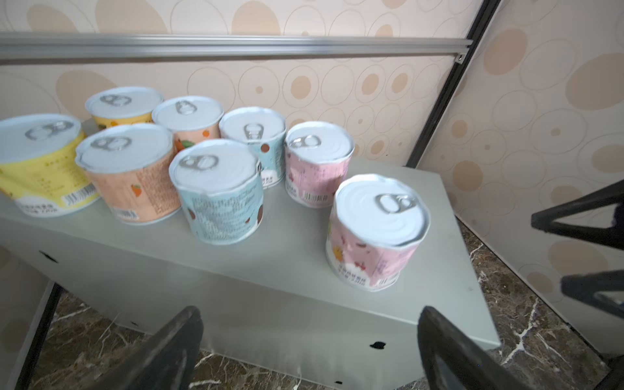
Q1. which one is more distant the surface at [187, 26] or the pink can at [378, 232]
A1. surface at [187, 26]

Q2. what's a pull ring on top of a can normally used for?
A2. it's for pulling the lid open without a can opener.

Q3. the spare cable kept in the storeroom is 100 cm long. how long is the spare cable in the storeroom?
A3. 100 cm

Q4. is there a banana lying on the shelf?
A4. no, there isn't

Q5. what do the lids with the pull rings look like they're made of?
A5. metal

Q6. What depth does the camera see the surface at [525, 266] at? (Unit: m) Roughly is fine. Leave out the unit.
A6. 0.67

